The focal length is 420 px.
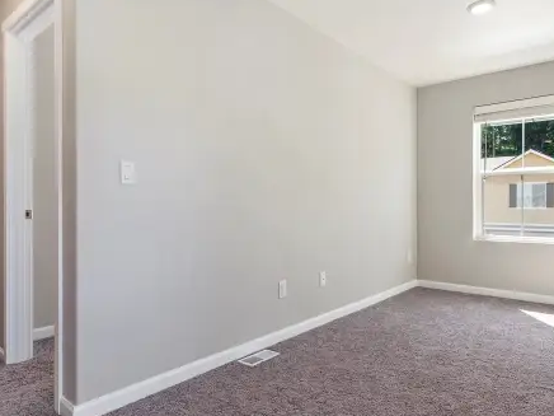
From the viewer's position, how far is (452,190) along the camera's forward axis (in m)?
4.76

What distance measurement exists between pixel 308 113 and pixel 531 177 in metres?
2.60

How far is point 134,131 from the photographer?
82.7 inches

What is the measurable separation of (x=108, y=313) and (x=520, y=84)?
174 inches

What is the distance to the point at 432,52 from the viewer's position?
12.8ft

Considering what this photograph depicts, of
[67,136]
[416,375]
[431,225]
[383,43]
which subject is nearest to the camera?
[67,136]

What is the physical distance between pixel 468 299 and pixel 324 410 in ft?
9.60

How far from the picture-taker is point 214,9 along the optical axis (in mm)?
2535

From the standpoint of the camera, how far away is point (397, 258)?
4591 mm

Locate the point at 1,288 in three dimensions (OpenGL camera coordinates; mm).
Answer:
(-1784, -520, -2693)

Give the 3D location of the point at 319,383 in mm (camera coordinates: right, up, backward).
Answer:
(235, -970, -2285)

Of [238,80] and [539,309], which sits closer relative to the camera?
[238,80]

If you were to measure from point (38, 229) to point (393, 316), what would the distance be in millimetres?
3013

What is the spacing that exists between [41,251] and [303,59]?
2.51m

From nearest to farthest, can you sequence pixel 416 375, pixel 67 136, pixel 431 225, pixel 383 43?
pixel 67 136 → pixel 416 375 → pixel 383 43 → pixel 431 225

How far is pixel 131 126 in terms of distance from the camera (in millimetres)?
2091

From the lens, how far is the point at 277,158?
2.99 m

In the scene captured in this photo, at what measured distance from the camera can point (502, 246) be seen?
4423 mm

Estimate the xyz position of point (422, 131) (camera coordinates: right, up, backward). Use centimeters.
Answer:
(173, 90, -498)

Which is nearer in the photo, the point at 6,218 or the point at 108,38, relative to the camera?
the point at 108,38

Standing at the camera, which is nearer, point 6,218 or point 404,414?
point 404,414

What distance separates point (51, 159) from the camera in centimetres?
325

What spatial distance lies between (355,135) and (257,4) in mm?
1518
